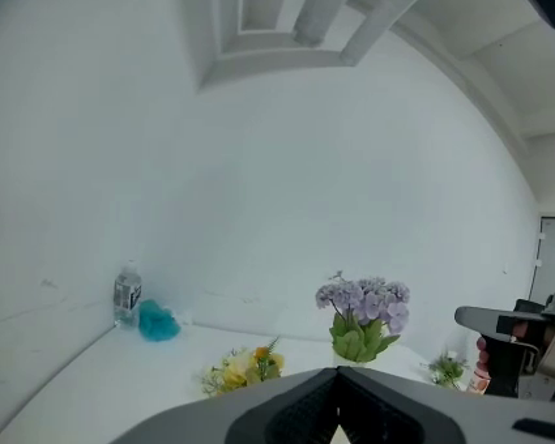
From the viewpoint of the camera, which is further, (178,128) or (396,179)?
(396,179)

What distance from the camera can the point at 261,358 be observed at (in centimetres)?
36.9

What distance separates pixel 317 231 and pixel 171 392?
2.139 ft

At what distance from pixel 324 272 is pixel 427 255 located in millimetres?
580

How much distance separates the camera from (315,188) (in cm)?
74.9

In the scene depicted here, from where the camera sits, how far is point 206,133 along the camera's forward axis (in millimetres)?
719

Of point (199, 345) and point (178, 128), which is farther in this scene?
point (178, 128)

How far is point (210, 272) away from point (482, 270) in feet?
5.384

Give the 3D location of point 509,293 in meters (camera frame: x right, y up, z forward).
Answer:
(2.076, -0.538, 0.918)

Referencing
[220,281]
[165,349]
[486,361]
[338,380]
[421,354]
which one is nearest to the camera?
[338,380]

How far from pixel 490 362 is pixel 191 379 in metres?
0.567

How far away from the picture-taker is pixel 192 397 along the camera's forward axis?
1.021ft

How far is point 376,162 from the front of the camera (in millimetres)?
793

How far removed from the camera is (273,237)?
0.716 meters

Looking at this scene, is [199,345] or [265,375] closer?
[265,375]

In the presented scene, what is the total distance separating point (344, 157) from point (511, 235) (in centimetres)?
171.7

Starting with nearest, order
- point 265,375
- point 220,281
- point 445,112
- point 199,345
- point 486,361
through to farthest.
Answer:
1. point 486,361
2. point 265,375
3. point 199,345
4. point 220,281
5. point 445,112

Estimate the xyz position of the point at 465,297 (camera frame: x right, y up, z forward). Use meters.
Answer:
(1.185, -0.436, 0.825)

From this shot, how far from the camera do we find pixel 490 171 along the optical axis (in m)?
0.937

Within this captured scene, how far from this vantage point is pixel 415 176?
818 millimetres

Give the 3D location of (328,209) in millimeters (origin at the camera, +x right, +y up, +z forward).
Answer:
(192, 52, 748)

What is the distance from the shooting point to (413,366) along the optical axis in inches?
20.47

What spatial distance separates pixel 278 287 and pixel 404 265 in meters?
0.593
